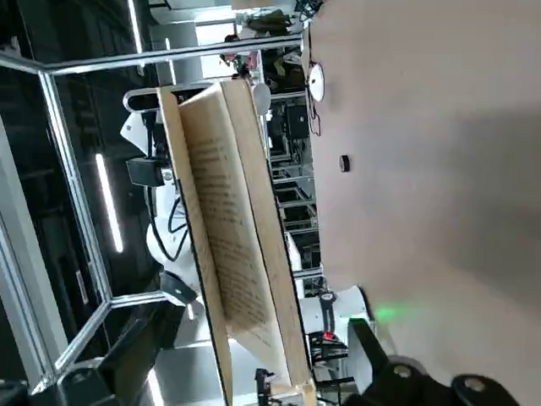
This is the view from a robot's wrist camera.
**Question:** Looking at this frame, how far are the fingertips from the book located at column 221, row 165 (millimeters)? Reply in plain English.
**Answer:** Straight-line range from the fingertips to the book located at column 221, row 165: 97 millimeters.

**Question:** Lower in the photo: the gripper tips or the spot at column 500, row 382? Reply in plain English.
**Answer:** In the photo, the spot at column 500, row 382 appears lower than the gripper tips.

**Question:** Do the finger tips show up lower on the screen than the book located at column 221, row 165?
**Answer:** Yes.

